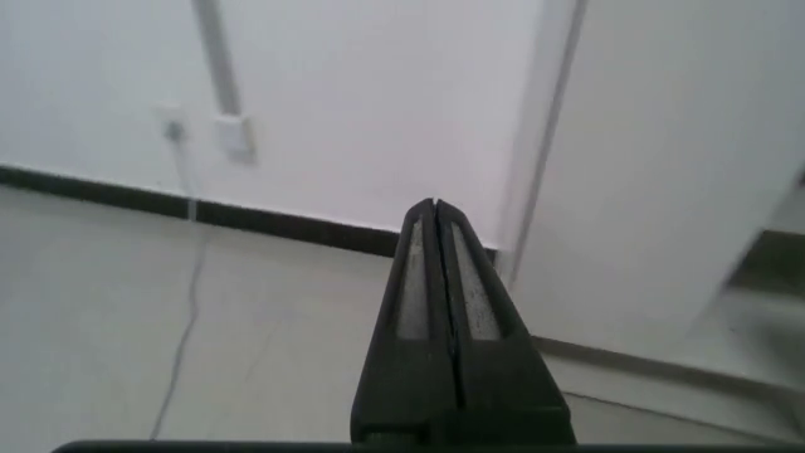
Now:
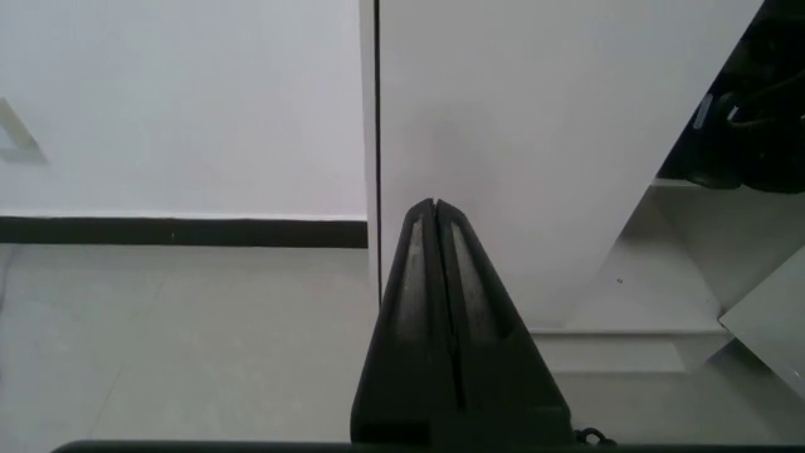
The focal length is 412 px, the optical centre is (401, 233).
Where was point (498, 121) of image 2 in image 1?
[640, 153]
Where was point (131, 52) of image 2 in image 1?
[345, 91]
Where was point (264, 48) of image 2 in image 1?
[441, 97]
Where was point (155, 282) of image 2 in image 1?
[309, 268]
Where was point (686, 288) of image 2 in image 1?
[798, 346]
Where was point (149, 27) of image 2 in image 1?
[363, 75]
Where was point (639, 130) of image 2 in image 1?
[754, 171]
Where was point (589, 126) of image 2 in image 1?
[712, 164]
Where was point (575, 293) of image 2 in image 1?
[683, 316]
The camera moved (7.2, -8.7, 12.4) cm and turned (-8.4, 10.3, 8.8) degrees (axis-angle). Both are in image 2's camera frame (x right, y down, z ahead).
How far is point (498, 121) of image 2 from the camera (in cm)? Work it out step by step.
Same point in image 1: (640, 153)
Lens distortion: small
Without the rotation = (640, 153) rotated by (8.4, -10.3, -8.8) degrees = (539, 68)
Disparity in y = 68 - 121 = -53 px
Pixels from centre = 68 - 233 = -165 px
Depth = (focal length · move down - pixels from centre · move ahead) / disparity = (412 · (-8.7) - (-165) · 12.4) / (-53) = (-3584.4 - (-2046)) / (-53) = -1538.4 / (-53) = 29.0 cm
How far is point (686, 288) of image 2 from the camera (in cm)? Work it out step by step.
Same point in image 1: (798, 346)
Lens distortion: small
Without the rotation = (798, 346) rotated by (8.4, -10.3, -8.8) degrees = (676, 225)
Disparity in y = 225 - 288 = -63 px
Pixels from centre = 225 - 233 = -8 px
Depth = (focal length · move down - pixels from centre · move ahead) / disparity = (412 · (-8.7) - (-8) · 12.4) / (-63) = (-3584.4 - (-99.2)) / (-63) = -3485.2 / (-63) = 55.3 cm
